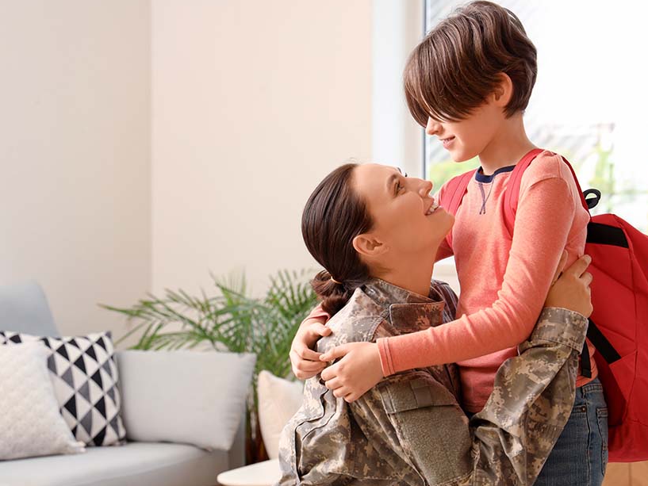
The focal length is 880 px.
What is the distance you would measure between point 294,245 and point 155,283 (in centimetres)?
80

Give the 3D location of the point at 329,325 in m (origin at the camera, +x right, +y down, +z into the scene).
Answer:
(0.01, 0.13, 1.37)

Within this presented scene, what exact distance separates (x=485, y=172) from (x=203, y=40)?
9.62ft

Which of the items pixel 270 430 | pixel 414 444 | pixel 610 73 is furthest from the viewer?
pixel 610 73

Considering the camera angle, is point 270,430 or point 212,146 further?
point 212,146

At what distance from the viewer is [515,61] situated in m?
1.28

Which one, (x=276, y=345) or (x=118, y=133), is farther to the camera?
(x=118, y=133)

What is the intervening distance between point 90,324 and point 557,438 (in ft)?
9.98

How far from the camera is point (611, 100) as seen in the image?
3.61 metres

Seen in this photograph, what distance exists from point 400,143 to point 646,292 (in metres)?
2.68

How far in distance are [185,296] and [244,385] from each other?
923mm

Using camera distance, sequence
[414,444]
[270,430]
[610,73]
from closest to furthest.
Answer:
[414,444], [270,430], [610,73]

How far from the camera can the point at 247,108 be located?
157 inches

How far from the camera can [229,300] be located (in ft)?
11.7

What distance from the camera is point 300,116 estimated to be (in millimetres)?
3847

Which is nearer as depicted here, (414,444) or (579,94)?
(414,444)

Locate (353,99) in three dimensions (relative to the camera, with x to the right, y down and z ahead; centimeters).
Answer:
(12, -60, 371)

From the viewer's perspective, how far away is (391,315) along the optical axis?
1.31m

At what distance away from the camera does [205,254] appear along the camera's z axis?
4.10 meters

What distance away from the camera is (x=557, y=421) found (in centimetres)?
121

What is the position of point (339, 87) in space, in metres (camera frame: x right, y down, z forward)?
(0.07, -0.66, 3.75)

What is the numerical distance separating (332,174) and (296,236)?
8.19ft

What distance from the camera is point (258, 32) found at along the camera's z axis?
3.95m
